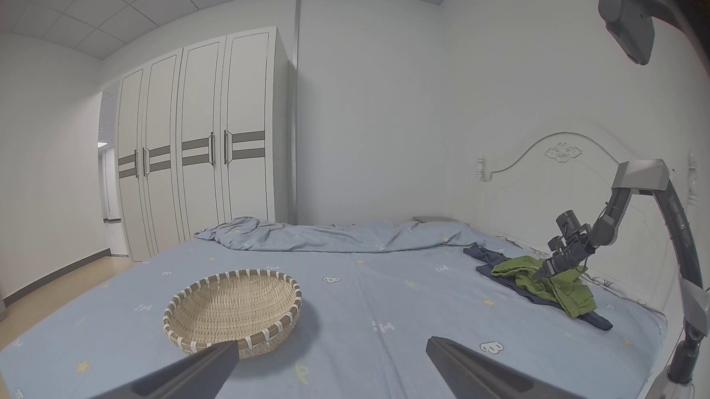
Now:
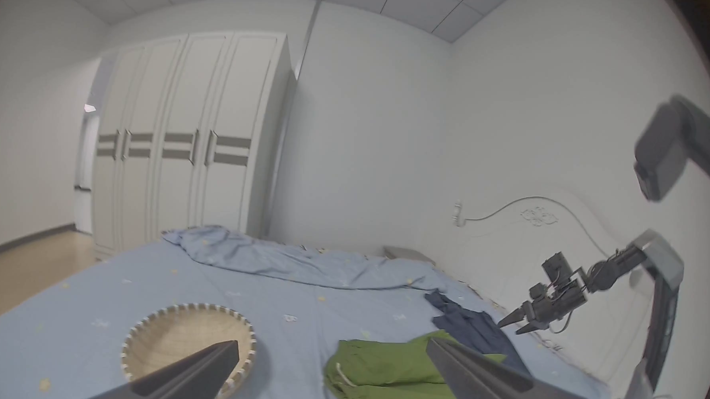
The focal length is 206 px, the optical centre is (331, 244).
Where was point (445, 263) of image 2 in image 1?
[478, 221]
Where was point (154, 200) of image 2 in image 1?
[182, 207]
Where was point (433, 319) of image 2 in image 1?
[477, 268]
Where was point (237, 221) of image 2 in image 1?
[266, 213]
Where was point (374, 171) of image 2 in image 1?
[390, 142]
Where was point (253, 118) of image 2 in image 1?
[262, 111]
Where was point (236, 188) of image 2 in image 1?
[258, 180]
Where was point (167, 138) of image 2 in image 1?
[184, 147]
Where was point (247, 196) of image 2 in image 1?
[271, 185]
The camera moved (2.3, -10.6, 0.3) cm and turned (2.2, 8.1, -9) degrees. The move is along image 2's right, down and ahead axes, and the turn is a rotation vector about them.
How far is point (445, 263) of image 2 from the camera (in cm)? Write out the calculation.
In image 1: (478, 221)
Lens distortion: too large to triangulate
Estimated depth ≈ 149.9 cm
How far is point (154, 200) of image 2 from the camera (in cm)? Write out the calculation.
In image 1: (182, 207)
Lens distortion: too large to triangulate
Estimated depth ≈ 121.1 cm
